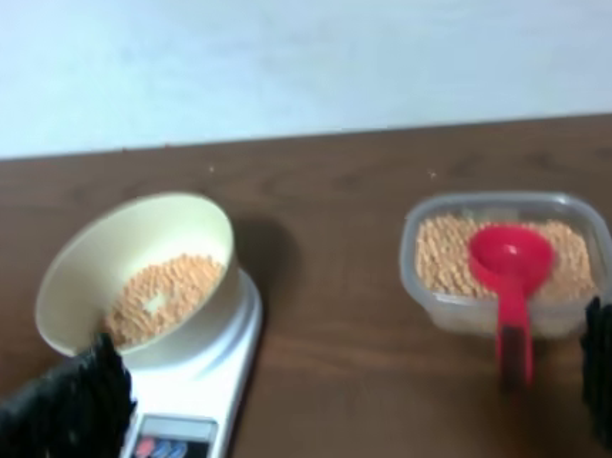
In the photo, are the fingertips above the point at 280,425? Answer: Yes.
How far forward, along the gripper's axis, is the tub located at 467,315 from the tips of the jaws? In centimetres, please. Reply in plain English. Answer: 20.7 cm ahead.
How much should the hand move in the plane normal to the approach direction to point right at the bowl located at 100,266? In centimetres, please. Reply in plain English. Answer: The gripper should go 22.3 cm to the left and 16.4 cm down.
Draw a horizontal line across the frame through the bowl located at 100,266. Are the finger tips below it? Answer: Yes.
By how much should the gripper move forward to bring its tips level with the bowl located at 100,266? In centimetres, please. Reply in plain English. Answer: Approx. 29.1 cm.
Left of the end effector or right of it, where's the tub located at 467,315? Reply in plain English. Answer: The answer is right.
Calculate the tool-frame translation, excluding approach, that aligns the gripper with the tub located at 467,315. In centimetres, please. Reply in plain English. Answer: The alignment correction needed for the tub located at 467,315 in the gripper's frame is 9.6 cm to the right and 15.1 cm down.
